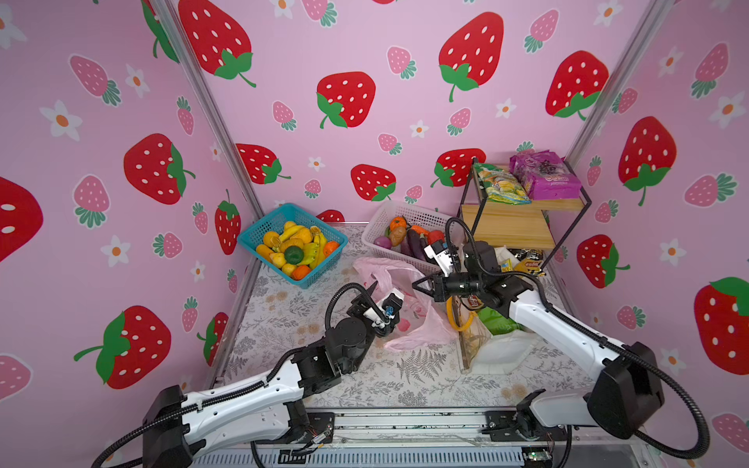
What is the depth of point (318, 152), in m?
1.021
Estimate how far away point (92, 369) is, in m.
0.537
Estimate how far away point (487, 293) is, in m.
0.608
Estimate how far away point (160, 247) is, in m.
0.699
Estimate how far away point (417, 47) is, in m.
0.790
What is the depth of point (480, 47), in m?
0.788
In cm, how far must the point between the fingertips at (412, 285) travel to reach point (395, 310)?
21.4
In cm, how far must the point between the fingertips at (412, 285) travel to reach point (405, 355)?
25.9
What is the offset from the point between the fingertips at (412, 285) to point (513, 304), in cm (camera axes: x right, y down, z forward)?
17.9, 1.2, -20.6
